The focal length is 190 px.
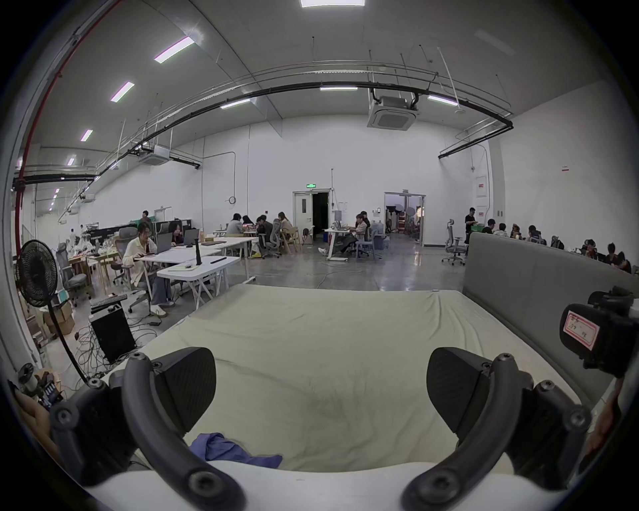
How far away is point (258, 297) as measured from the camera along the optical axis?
4.378 ft

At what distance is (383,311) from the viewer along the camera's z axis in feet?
3.67

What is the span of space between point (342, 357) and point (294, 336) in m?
0.27

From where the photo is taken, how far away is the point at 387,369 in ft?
2.08

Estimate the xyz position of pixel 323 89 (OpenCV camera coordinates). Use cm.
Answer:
(12.5, -503.7, 428.2)

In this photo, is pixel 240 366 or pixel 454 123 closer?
pixel 240 366

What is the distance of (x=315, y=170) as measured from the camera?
22.352 feet

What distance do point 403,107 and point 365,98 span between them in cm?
330.5

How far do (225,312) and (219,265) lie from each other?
0.38m

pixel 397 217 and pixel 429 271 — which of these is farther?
pixel 397 217

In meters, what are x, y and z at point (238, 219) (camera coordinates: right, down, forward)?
(-2.331, -1.056, 5.077)

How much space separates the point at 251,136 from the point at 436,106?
7.40m

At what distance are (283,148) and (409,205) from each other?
557.5 cm

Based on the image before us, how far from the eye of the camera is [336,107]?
5683 mm

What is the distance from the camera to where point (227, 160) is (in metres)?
7.03

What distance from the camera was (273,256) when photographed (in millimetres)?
5221

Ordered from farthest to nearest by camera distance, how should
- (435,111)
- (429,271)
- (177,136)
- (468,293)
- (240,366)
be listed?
(177,136) > (435,111) > (429,271) > (468,293) > (240,366)

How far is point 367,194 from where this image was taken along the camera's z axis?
22.177ft

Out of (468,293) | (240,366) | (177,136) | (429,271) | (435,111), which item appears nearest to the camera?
(240,366)

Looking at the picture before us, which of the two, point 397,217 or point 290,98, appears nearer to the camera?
point 290,98

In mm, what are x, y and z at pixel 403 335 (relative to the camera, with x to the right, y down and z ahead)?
(422, 403, 844)

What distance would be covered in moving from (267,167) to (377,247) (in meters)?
5.28

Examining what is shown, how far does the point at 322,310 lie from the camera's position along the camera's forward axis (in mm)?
1161
